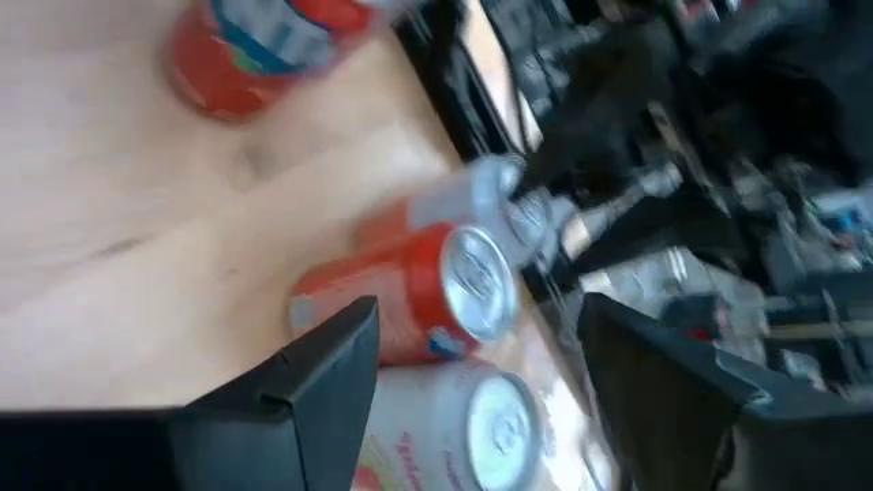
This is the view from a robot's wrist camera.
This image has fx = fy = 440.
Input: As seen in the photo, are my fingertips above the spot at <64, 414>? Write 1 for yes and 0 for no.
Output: 1.
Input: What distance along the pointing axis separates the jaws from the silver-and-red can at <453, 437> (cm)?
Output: The silver-and-red can at <453, 437>: 4.1 centimetres.
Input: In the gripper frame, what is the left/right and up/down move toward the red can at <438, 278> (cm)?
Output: Shift 0.9 centimetres left and 2.3 centimetres down.
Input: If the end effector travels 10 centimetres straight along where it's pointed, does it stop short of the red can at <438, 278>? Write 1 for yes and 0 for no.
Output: 0
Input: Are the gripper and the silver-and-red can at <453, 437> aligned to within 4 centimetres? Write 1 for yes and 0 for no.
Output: 0
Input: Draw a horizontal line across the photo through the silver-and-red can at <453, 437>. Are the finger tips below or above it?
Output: The finger tips appear above the silver-and-red can at <453, 437> in the photo.
